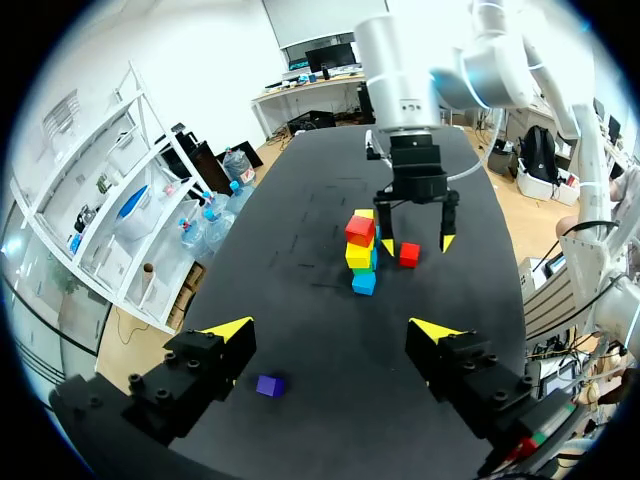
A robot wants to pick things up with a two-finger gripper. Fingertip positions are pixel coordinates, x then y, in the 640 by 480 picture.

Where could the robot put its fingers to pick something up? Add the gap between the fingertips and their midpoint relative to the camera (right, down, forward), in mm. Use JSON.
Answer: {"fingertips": [[340, 259], [380, 230]], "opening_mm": 73, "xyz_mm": [44, 0, 295]}

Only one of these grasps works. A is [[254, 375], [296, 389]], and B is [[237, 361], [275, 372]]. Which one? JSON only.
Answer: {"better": "A", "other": "finger_hits_object"}

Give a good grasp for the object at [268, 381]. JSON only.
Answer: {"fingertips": [[262, 404], [286, 366]]}

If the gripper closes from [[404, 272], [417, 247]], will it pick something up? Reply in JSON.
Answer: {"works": true}

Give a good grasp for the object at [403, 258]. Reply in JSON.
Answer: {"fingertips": [[402, 276], [411, 242]]}

